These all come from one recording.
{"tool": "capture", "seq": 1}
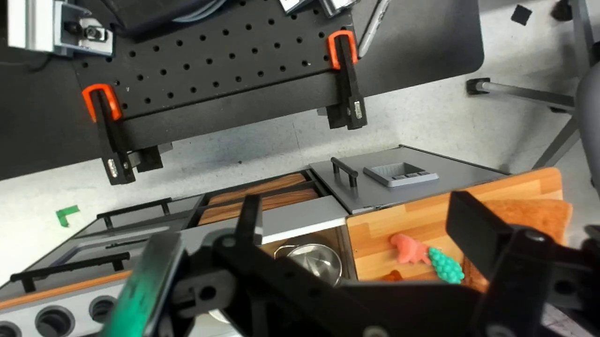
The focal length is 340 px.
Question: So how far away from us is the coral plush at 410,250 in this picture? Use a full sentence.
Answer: From the viewpoint of this photo, the coral plush at 410,250 is 56.5 cm away.

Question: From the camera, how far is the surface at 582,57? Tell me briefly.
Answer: The scene depth at the surface at 582,57 is 110.3 cm.

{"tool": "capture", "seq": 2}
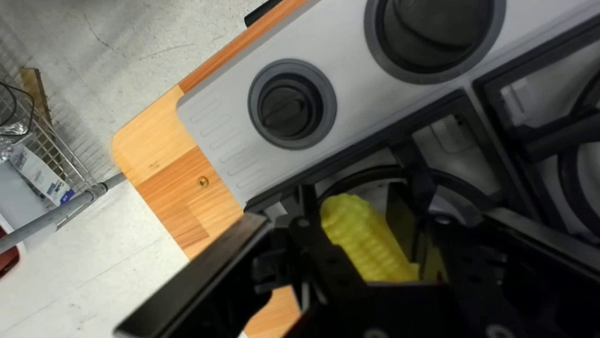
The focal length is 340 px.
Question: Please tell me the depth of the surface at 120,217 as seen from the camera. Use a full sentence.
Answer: Along the camera's viewing axis, the surface at 120,217 is 104.4 cm out.

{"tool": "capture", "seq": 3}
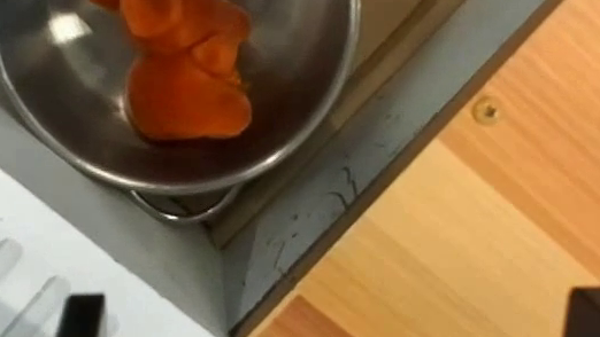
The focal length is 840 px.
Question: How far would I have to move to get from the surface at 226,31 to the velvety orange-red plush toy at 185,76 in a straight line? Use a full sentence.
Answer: Measured point to point, the surface at 226,31 and the velvety orange-red plush toy at 185,76 are 2.3 cm apart.

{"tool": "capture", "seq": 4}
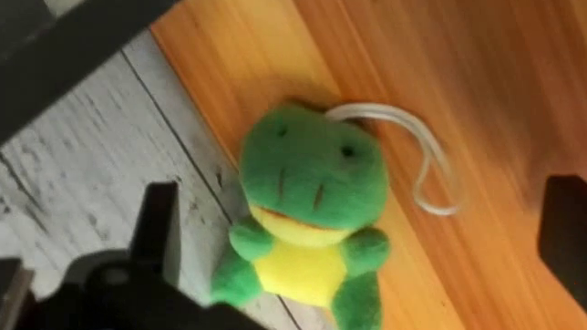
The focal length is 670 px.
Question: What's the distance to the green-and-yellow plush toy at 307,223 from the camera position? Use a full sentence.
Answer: From the look of it, the green-and-yellow plush toy at 307,223 is 17.1 cm from the camera.

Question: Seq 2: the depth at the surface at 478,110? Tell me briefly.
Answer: The surface at 478,110 sits 16.3 cm from the camera.

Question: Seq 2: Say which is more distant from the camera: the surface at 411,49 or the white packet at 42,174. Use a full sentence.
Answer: Of the surface at 411,49 and the white packet at 42,174, the one sitting further away is the white packet at 42,174.

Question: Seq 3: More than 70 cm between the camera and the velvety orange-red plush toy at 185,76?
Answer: no

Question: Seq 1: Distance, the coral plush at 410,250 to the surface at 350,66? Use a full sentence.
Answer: The distance of the coral plush at 410,250 from the surface at 350,66 is about 33.8 cm.

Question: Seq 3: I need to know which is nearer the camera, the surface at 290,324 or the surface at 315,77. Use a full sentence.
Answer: Between the surface at 290,324 and the surface at 315,77, the lens is nearest to the surface at 290,324.

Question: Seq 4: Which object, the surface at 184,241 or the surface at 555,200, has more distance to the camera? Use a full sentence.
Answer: In terms of distance to the camera, between the surface at 184,241 and the surface at 555,200 the larger belongs to the surface at 184,241.

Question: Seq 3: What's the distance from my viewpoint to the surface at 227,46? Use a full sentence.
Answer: In camera coordinates, the surface at 227,46 has a depth of 29.8 cm.

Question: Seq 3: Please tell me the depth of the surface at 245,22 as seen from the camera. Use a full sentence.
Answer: Seen from the camera, the surface at 245,22 lies at a depth of 30.9 cm.

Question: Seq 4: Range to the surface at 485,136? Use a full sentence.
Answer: Along the camera's viewing axis, the surface at 485,136 is 16.9 cm out.

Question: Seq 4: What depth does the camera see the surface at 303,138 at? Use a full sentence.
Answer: Seen from the camera, the surface at 303,138 lies at a depth of 17.0 cm.

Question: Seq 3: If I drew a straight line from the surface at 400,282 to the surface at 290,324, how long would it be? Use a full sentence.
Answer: The surface at 290,324 lies at a distance from the surface at 400,282 of about 3.5 cm.

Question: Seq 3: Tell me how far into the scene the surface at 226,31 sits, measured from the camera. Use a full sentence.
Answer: The z-distance from the camera to the surface at 226,31 is 30.1 cm.

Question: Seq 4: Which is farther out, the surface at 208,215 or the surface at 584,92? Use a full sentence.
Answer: For the surface at 208,215 versus the surface at 584,92, the deeper object is the surface at 208,215.

